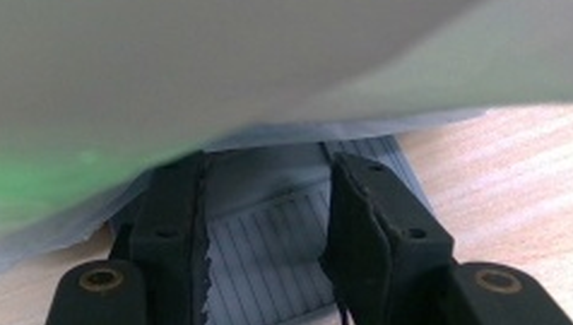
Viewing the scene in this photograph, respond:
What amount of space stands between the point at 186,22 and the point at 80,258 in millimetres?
52

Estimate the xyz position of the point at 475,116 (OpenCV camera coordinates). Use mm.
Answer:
(51, -12, 149)

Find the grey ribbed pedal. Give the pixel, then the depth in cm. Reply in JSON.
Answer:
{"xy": [263, 273], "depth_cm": 10.4}

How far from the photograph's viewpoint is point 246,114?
0.11 metres

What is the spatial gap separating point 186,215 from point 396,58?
0.193 feet

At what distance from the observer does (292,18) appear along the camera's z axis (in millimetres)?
103

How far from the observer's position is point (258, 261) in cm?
10.6

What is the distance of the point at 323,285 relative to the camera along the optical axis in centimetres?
10.4

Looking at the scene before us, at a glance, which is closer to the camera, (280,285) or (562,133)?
(280,285)

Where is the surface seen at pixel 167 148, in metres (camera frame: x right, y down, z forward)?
(-0.027, -0.003, 0.114)

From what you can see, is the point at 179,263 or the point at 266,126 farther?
the point at 266,126

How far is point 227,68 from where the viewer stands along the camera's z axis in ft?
0.34

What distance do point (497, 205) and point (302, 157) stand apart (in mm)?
52

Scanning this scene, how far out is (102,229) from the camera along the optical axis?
0.345 feet

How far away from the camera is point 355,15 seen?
10.5 cm

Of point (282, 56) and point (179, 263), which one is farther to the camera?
point (282, 56)

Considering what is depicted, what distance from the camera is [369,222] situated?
3.24 inches

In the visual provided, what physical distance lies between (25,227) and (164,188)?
0.04 m
